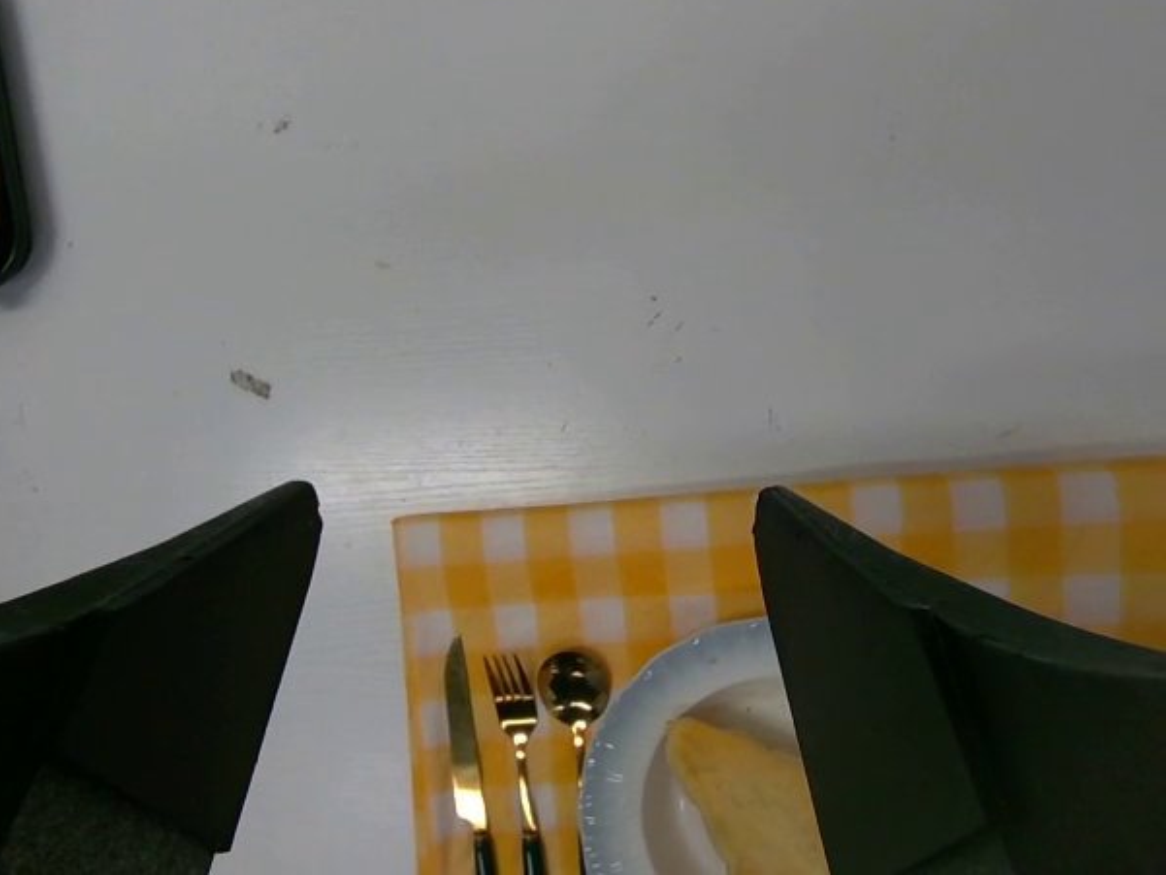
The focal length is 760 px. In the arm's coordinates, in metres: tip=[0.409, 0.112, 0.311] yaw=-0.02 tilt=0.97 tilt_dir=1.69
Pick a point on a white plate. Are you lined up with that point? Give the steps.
White plate: at (633, 759)
Where the gripper would land if it went straight down: (662, 482)
Gap right in the picture: about -0.013 m
Gap up in the picture: about -0.141 m
Picture right, in the arm's axes = (cos(yaw), sin(yaw)) = (cos(-0.02), sin(-0.02)) = (1.000, -0.020)
Picture up, in the arm's axes = (-sin(yaw), cos(yaw)) = (0.020, 1.000)
Move = gap right * picture right + gap up * picture up = -0.013 * (1.000, -0.020) + (-0.141) * (0.020, 1.000) = (-0.016, -0.141) m
New position = tip + move = (0.409, 0.112) + (-0.016, -0.141) = (0.393, -0.029) m
Distance to move = sqrt((-0.016)^2 + (-0.141)^2) = 0.142 m
Lined up (within 0.02 m)? 0.142 >= 0.02, so no
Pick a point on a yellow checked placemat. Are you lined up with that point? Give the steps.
Yellow checked placemat: at (701, 546)
Where the gripper would land if it went straight down: (662, 482)
Gap right in the picture: about 0.022 m
Gap up in the picture: about -0.034 m
Picture right, in the arm's axes = (cos(yaw), sin(yaw)) = (cos(-0.02), sin(-0.02)) = (1.000, -0.020)
Picture up, in the arm's axes = (-sin(yaw), cos(yaw)) = (0.020, 1.000)
Move = gap right * picture right + gap up * picture up = 0.022 * (1.000, -0.020) + (-0.034) * (0.020, 1.000) = (0.021, -0.034) m
New position = tip + move = (0.409, 0.112) + (0.021, -0.034) = (0.430, 0.078) m
Distance to move = sqrt(0.021^2 + (-0.034)^2) = 0.040 m
Lined up (within 0.02 m)? 0.040 >= 0.02, so no
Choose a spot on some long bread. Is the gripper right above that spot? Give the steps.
Long bread: at (749, 796)
Where the gripper would land if it went straight down: (662, 482)
Gap right in the picture: about 0.045 m
Gap up in the picture: about -0.148 m
Picture right, in the arm's axes = (cos(yaw), sin(yaw)) = (cos(-0.02), sin(-0.02)) = (1.000, -0.020)
Picture up, in the arm's axes = (-sin(yaw), cos(yaw)) = (0.020, 1.000)
Move = gap right * picture right + gap up * picture up = 0.045 * (1.000, -0.020) + (-0.148) * (0.020, 1.000) = (0.042, -0.149) m
New position = tip + move = (0.409, 0.112) + (0.042, -0.149) = (0.451, -0.037) m
Distance to move = sqrt(0.042^2 + (-0.149)^2) = 0.155 m
Lined up (within 0.02 m)? 0.155 >= 0.02, so no
